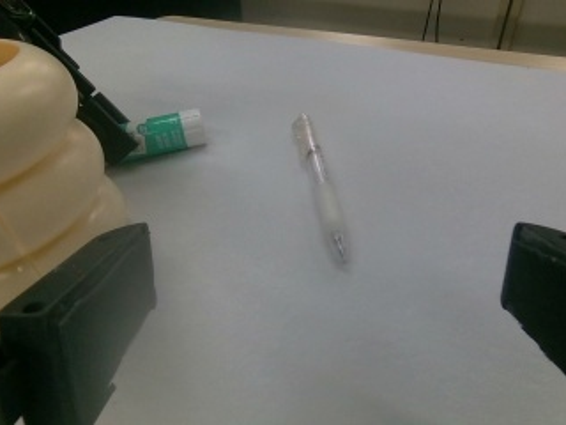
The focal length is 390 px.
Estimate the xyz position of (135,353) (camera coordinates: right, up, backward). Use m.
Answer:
(-0.060, -0.057, -0.157)

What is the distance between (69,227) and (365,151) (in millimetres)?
178

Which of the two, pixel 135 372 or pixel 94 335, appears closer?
pixel 94 335

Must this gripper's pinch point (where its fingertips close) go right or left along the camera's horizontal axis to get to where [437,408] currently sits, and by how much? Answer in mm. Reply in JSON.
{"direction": "right", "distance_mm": 42}

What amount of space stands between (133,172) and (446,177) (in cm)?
20.1

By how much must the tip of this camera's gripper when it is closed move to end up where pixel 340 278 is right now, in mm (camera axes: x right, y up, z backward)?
(15, -24, -65)

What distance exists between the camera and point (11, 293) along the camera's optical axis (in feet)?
0.509

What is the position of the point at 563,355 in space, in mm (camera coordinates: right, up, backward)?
(57, -29, -76)

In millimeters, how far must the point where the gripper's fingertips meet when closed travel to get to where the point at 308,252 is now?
81

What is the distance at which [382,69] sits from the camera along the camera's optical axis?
0.358 m

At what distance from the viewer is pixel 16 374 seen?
5.8cm

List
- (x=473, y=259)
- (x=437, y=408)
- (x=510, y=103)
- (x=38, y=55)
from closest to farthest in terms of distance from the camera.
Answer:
(x=437, y=408), (x=38, y=55), (x=473, y=259), (x=510, y=103)

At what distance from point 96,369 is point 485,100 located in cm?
32.1

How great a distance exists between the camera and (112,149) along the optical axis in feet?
0.833

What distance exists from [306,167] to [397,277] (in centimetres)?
10.0

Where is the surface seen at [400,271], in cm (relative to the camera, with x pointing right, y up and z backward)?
(5.5, -2.8, -17.7)

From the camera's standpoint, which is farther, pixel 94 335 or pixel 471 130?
pixel 471 130

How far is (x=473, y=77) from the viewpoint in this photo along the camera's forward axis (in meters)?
0.331

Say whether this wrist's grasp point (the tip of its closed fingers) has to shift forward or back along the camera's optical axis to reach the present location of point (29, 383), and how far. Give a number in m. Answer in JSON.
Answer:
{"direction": "back", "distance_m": 0.054}

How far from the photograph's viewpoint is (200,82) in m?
0.372

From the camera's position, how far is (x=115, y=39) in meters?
0.510

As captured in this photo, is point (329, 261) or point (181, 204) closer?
point (329, 261)

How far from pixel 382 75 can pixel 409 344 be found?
26.9cm

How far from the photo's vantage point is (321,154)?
243 millimetres

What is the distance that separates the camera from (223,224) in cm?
21.3

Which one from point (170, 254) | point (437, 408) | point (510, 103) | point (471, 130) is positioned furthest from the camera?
point (510, 103)

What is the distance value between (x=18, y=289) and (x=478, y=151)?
259 millimetres
